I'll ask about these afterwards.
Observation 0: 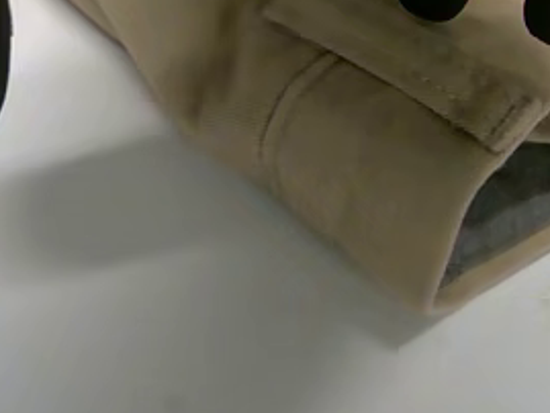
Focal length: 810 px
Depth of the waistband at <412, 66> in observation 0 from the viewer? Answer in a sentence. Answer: Along the camera's viewing axis, the waistband at <412, 66> in observation 0 is 14.7cm out.
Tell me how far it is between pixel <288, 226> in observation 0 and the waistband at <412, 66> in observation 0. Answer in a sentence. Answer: The segment joining pixel <288, 226> in observation 0 and the waistband at <412, 66> in observation 0 has a length of 4.7cm.
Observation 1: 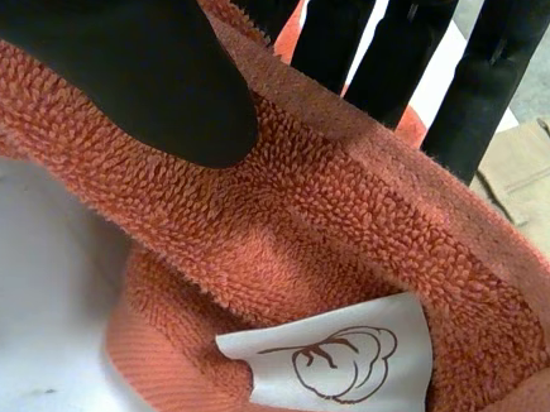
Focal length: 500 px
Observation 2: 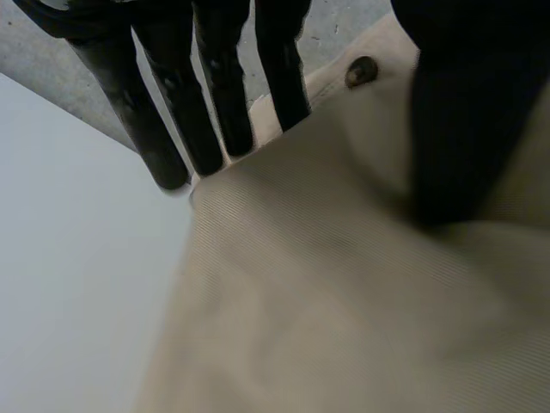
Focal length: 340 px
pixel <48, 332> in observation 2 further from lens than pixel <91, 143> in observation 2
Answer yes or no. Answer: no
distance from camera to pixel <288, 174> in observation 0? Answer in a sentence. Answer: The distance from the camera to pixel <288, 174> in observation 0 comes out to 16.1cm.
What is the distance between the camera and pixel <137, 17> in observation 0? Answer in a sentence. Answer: Pixel <137, 17> in observation 0 sits 17.7cm from the camera.
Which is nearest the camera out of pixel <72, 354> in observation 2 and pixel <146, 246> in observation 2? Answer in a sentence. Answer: Out of pixel <72, 354> in observation 2 and pixel <146, 246> in observation 2, closest to the camera is pixel <72, 354> in observation 2.
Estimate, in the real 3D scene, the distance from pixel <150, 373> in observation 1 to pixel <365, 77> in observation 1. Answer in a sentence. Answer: A string stretched from pixel <150, 373> in observation 1 to pixel <365, 77> in observation 1 would measure 10.5cm.
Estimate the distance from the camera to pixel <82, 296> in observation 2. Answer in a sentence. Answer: The distance from the camera to pixel <82, 296> in observation 2 comes out to 44.3cm.
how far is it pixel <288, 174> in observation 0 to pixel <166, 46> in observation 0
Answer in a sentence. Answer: The direct distance between pixel <288, 174> in observation 0 and pixel <166, 46> in observation 0 works out to 4.2cm.
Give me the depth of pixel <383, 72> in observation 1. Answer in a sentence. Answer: Relative to the camera, pixel <383, 72> in observation 1 sits at a depth of 14.0cm.
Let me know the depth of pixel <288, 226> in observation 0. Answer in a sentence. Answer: Looking through the camera, pixel <288, 226> in observation 0 is about 17.5cm away.
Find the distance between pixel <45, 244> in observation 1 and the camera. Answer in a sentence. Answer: Pixel <45, 244> in observation 1 appears at a camera distance of 14.8cm.
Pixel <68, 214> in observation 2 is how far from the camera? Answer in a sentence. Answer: The depth of pixel <68, 214> in observation 2 is 46.6cm.
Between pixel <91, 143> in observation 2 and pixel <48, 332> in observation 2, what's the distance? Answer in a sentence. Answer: Measured in 3D, the distance from pixel <91, 143> in observation 2 to pixel <48, 332> in observation 2 is 27.0cm.
